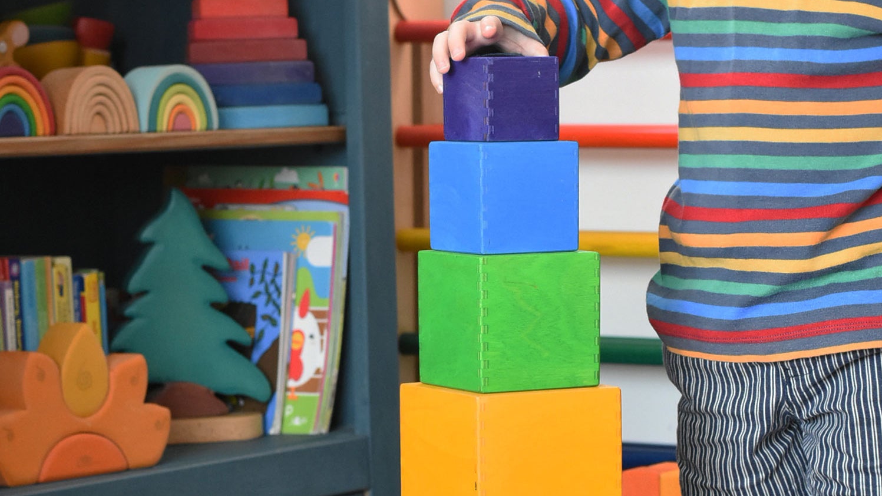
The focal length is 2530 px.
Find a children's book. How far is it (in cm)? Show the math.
Pixel: (309, 237)
Opposite edges: (267, 169), (326, 429)
Size in pixels = √((326 - 267)² + (429 - 169)²) = 267 px
Real size ≈ 25.9 cm
Distance from the camera = focal length · real size / size in pixels = 2530 · 25.9 / 267 = 245.4 cm
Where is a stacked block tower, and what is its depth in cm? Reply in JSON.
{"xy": [247, 24], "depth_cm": 242.4}
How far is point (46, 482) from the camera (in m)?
2.228
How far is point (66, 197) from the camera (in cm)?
256.9
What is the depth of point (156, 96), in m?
2.322
